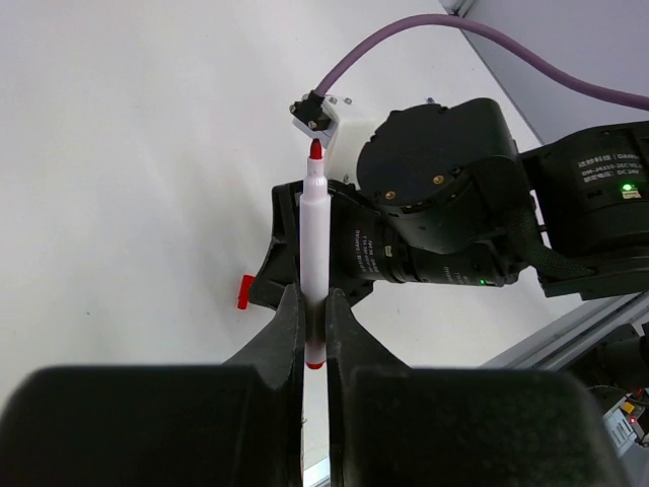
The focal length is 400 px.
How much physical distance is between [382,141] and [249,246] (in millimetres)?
267

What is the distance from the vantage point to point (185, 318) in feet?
1.209

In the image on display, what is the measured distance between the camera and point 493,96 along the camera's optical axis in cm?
77.6

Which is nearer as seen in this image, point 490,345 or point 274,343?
point 274,343

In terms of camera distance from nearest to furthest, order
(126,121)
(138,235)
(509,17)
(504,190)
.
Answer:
(504,190) → (138,235) → (126,121) → (509,17)

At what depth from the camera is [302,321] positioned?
115 millimetres

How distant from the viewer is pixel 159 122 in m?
0.456

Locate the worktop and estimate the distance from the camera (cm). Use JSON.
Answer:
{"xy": [122, 152], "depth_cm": 42.1}

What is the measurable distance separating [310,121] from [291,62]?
1.251 ft

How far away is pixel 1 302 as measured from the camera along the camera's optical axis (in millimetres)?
320

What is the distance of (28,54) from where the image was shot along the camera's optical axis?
17.01 inches

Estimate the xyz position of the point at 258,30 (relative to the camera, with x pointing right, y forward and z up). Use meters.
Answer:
(-0.104, 0.597, 0.329)

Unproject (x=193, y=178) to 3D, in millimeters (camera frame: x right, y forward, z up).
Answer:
(-148, 439, 77)

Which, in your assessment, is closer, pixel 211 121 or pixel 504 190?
pixel 504 190

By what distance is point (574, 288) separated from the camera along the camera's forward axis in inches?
7.80

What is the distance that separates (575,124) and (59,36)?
2.884ft

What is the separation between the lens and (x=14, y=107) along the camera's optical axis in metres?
0.399

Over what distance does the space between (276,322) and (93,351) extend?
29.4 cm
